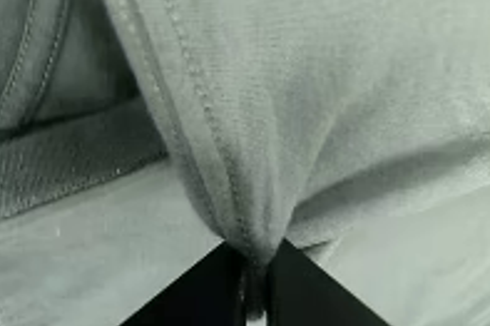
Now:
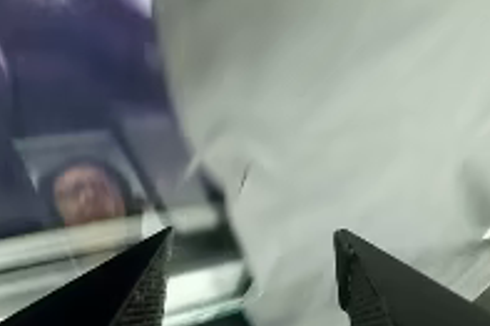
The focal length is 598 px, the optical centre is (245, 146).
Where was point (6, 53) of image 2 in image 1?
out of view
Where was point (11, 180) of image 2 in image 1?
out of view
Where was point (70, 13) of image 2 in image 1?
out of view
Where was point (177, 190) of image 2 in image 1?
out of view
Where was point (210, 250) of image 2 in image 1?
out of view
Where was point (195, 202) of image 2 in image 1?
out of view
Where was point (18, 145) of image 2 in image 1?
out of view
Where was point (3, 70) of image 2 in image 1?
out of view
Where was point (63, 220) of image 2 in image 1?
out of view
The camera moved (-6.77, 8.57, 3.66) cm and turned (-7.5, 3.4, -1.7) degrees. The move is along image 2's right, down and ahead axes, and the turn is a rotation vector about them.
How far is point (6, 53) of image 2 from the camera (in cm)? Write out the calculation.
In image 1: out of view, so can't triangulate
Depth by eye ≈ 20.4 cm
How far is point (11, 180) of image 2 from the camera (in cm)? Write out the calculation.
In image 1: out of view, so can't triangulate
Depth by eye ≈ 23.3 cm
